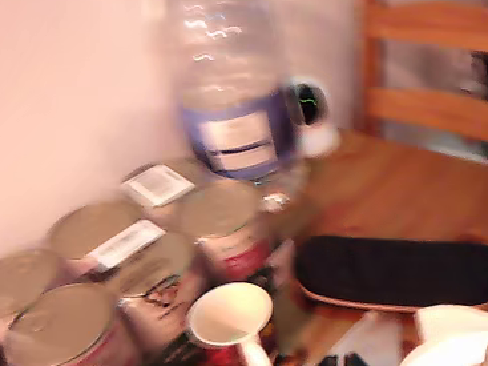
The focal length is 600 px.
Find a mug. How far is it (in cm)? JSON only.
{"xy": [229, 321], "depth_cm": 62.0}
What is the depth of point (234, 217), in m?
0.655
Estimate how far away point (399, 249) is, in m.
0.684
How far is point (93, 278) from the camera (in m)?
0.613
